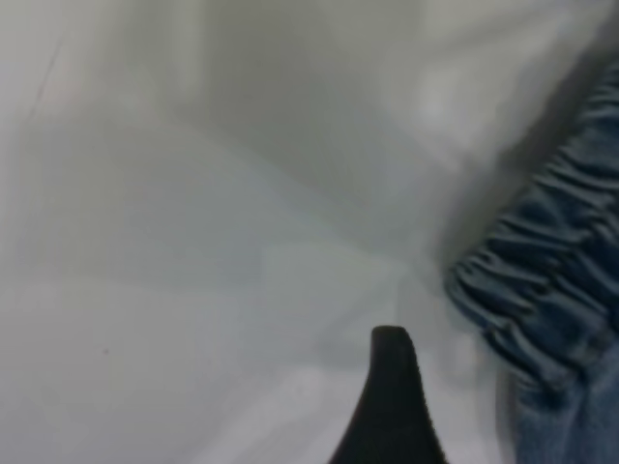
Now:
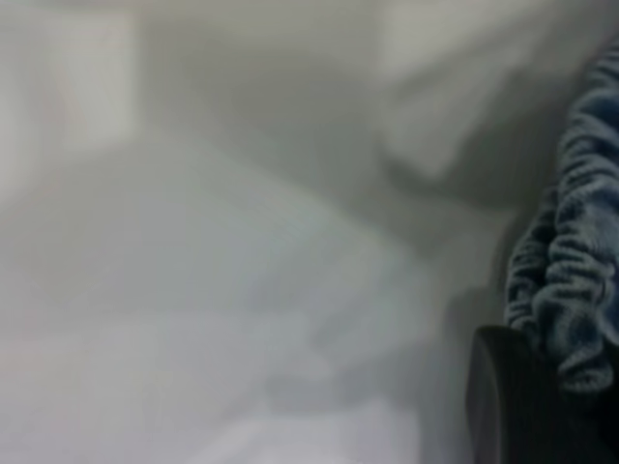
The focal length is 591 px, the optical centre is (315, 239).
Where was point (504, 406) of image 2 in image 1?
on the gripper
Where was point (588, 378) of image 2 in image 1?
on the gripper
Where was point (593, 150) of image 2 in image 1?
out of view
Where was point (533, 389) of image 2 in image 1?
on the gripper
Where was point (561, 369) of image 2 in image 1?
on the gripper
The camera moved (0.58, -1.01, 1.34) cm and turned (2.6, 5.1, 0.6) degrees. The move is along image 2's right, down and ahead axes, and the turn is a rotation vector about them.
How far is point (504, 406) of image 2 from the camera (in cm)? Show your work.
Same point in image 1: it moves with the camera, so can't triangulate
Depth by eye ≈ 9.6 cm
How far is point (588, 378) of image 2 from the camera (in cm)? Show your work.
Same point in image 1: it moves with the camera, so can't triangulate
Depth by eye ≈ 10.5 cm
